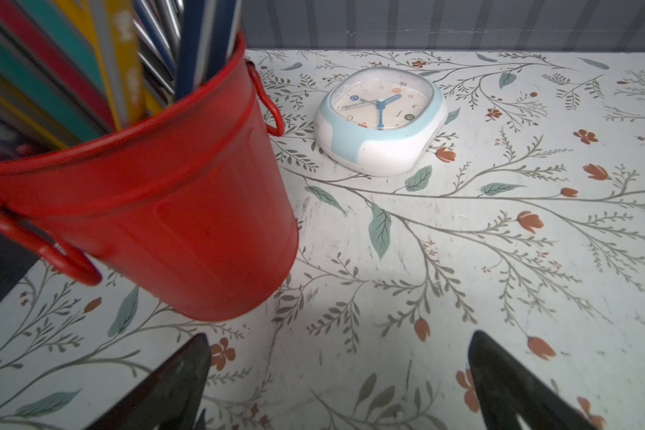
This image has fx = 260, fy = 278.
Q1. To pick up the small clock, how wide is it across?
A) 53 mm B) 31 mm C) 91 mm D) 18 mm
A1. C) 91 mm

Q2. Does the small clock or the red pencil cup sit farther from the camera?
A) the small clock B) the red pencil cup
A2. A) the small clock

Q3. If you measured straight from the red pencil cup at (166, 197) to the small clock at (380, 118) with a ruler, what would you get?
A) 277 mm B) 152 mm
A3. B) 152 mm

